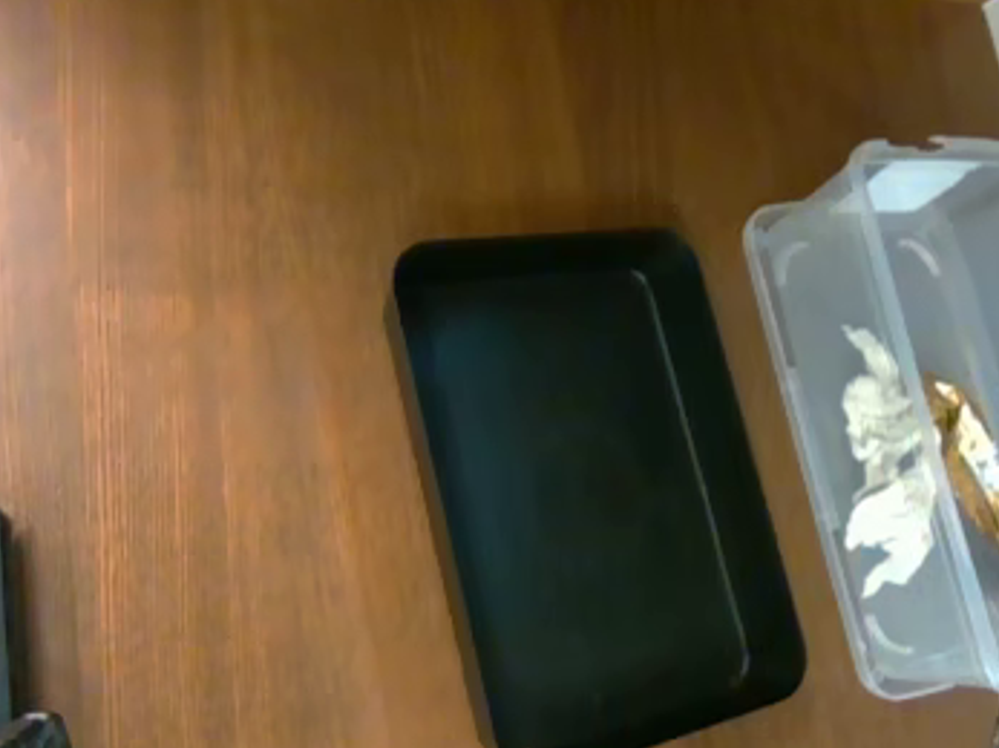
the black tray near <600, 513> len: 28.4 cm.
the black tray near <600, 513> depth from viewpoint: 52.5 cm.
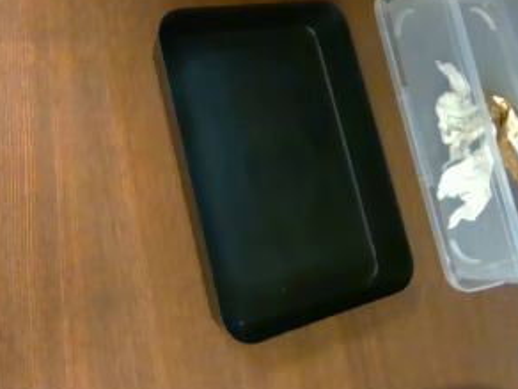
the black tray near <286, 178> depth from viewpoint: 52.5 cm.
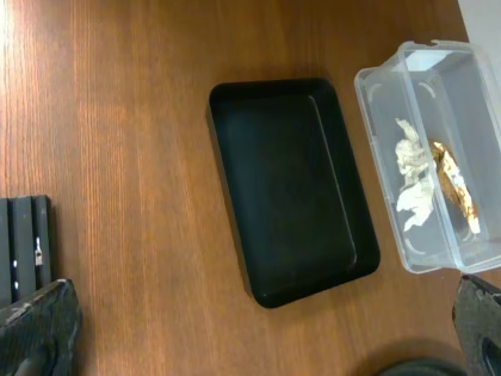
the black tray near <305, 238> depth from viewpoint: 50.7 cm.
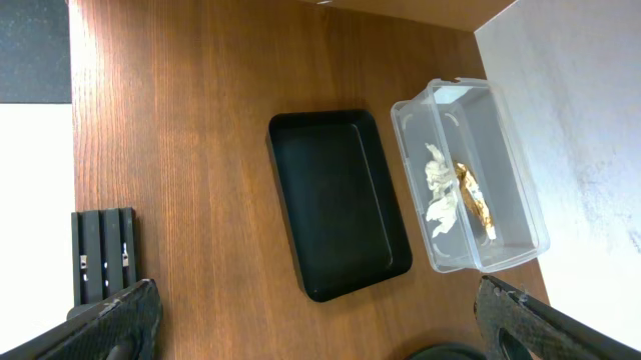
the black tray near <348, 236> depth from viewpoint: 50.9 cm.
